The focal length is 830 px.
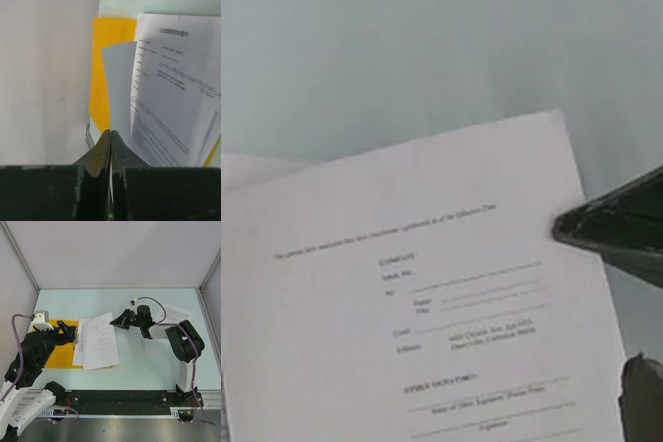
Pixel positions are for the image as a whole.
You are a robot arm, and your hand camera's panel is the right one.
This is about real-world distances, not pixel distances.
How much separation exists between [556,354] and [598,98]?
30.5cm

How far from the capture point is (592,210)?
43.9 centimetres

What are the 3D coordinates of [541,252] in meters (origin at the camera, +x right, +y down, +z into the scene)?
(0.053, 0.017, 0.445)

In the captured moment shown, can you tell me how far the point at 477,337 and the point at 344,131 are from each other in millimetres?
197

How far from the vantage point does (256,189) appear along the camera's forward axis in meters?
0.495

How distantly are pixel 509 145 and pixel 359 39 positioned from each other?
0.643 ft

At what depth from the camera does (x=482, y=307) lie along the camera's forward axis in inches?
17.33

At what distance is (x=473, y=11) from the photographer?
67.1 cm

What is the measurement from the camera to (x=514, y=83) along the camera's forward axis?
0.646 meters

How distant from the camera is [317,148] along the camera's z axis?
548mm

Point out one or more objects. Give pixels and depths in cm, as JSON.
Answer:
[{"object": "top sheet", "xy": [444, 423], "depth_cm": 42.4}]

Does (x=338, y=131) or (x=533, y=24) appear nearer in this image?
(x=338, y=131)

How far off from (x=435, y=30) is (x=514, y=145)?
0.686ft

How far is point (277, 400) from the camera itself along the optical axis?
0.438 metres

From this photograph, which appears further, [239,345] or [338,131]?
[338,131]

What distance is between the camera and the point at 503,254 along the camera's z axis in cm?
44.8

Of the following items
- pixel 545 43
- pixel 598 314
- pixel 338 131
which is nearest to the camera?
pixel 598 314

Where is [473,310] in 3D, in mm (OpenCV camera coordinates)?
(17, 48, 440)
